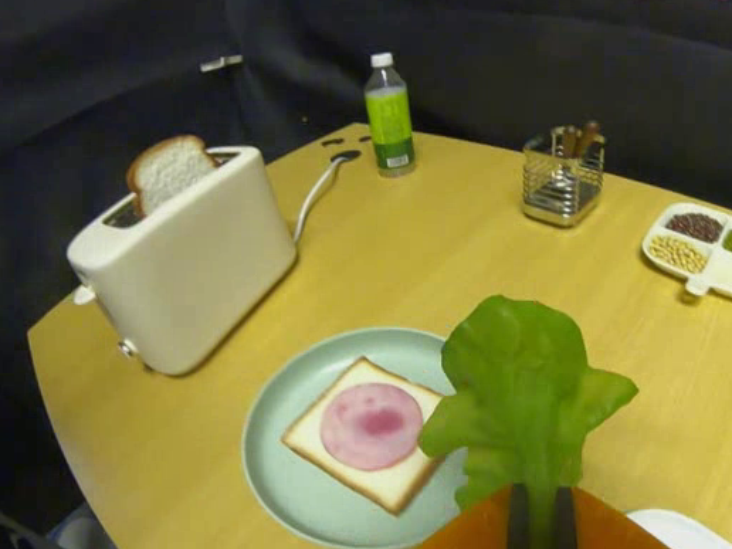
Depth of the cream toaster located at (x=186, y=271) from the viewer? 41.6cm.
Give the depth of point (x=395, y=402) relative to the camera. 31.7cm.
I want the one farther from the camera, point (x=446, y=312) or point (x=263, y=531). Point (x=446, y=312).
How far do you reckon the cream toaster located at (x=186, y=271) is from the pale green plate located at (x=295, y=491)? 23.8cm.
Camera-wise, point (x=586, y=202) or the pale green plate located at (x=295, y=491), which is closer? The pale green plate located at (x=295, y=491).
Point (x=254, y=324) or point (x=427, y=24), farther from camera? Point (x=427, y=24).
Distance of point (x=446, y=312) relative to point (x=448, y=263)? 8.5cm.
